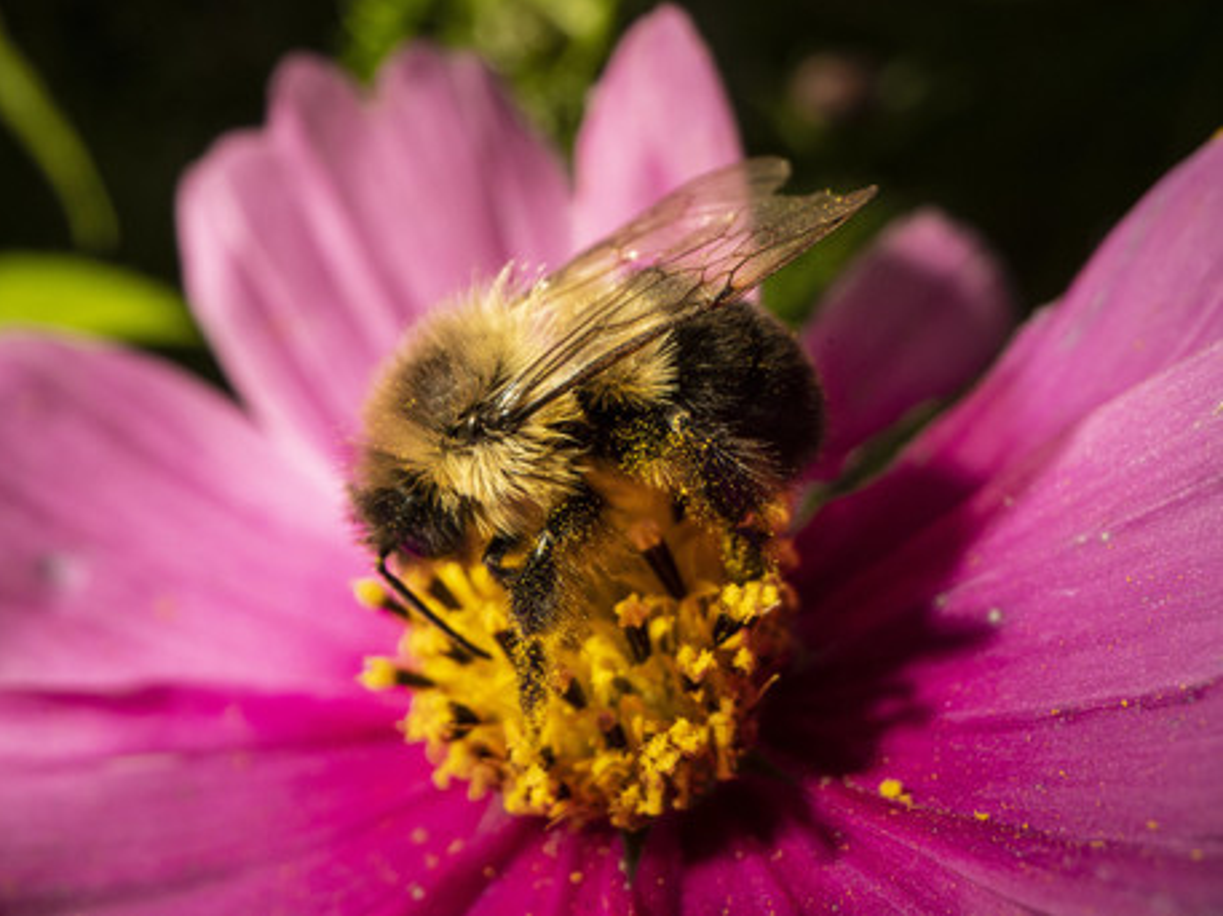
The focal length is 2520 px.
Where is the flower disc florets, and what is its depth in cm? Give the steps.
Pixel: (603, 678)
Opposite edges: (405, 721), (785, 641)
Apparent span = √((785 - 405)² + (721 - 641)²) = 388 px
Real span ≈ 1.1 cm
Depth = focal length · real span / apparent span = 2520 · 1.1 / 388 = 7.1 cm
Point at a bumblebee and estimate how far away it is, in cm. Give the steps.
Pixel: (598, 405)
Opposite edges: (378, 571), (871, 191)
Apparent span = √((871 - 378)² + (571 - 191)²) = 622 px
Real span ≈ 1.6 cm
Depth = focal length · real span / apparent span = 2520 · 1.6 / 622 = 6.5 cm
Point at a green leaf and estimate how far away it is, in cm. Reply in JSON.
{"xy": [52, 303], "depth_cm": 9.1}
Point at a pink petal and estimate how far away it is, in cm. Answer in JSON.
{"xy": [89, 526], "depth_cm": 8.2}
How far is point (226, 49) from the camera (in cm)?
11.8
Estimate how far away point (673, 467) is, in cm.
6.4
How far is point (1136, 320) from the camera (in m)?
0.07
